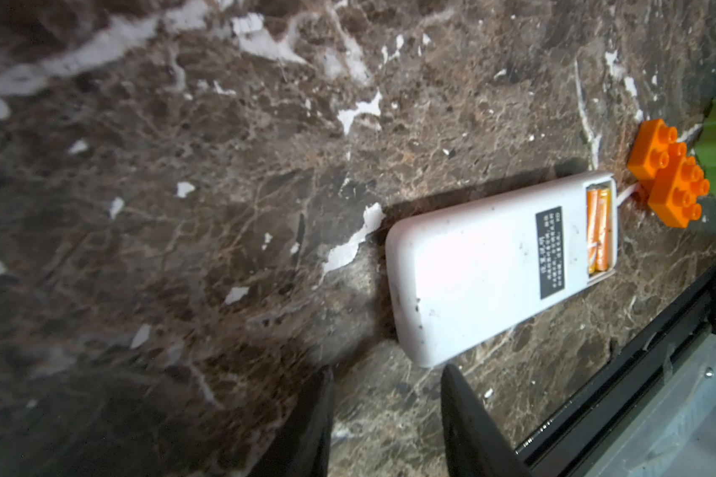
If a cloth is pulled across the picture starting from the left edge, which gets covered first: the remote control at [492, 271] or the orange studded brick at [670, 174]? the remote control
Does the orange studded brick at [670, 174] miss out on being the less distant of it and the remote control at [492, 271] from the lens? yes
Does the left side of the frame lie nearer to the orange studded brick at [670, 174] than the right side does? no
If I draw an arrow from the remote control at [492, 271] to the gripper, does it point right or left? left
